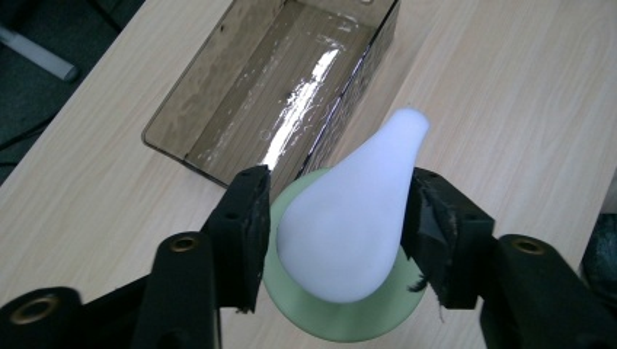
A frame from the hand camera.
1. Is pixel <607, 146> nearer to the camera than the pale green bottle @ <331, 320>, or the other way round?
the pale green bottle @ <331, 320>
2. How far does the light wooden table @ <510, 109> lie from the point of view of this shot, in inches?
It's roughly 13.3 in from the lens.
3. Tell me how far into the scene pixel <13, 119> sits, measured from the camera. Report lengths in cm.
The depth is 116.5 cm.
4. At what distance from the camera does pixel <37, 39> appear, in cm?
It's 123.1 cm away.
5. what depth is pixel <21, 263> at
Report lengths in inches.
I'd estimate 14.2 in.
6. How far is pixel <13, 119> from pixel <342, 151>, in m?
~1.408 m
